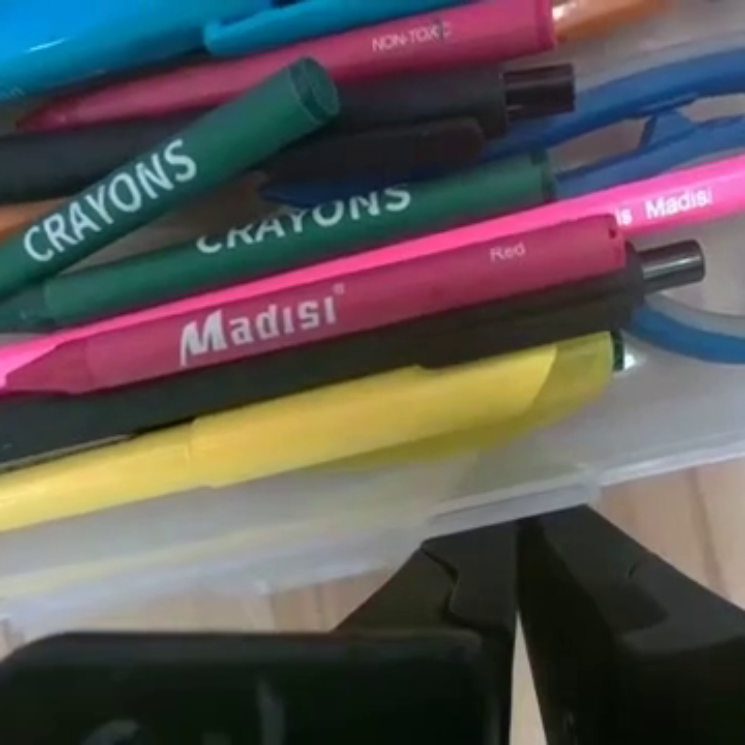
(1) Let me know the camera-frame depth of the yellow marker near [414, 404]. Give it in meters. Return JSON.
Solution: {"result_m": 0.083}
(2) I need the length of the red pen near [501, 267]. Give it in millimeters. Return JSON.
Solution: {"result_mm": 81}
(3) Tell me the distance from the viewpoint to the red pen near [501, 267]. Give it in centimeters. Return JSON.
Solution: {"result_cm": 8.1}
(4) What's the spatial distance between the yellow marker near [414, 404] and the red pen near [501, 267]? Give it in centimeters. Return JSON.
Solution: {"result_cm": 2.0}
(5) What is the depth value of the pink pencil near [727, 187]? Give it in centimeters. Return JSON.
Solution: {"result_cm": 8.5}
